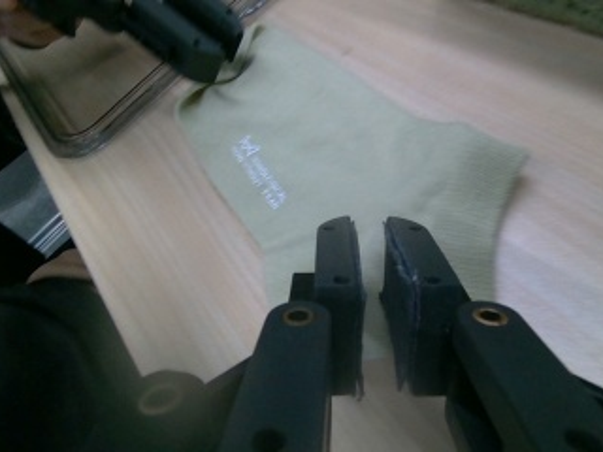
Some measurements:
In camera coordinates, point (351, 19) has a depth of 19.6cm.
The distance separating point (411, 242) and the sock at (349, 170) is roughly 7.2cm.
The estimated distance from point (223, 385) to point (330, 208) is 9.7cm.
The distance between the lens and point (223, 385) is 6.0cm.
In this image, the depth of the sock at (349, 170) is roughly 15.4cm.
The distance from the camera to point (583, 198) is 11.6cm.
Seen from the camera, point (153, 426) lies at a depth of 5.1cm.
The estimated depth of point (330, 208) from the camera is 15.0cm.
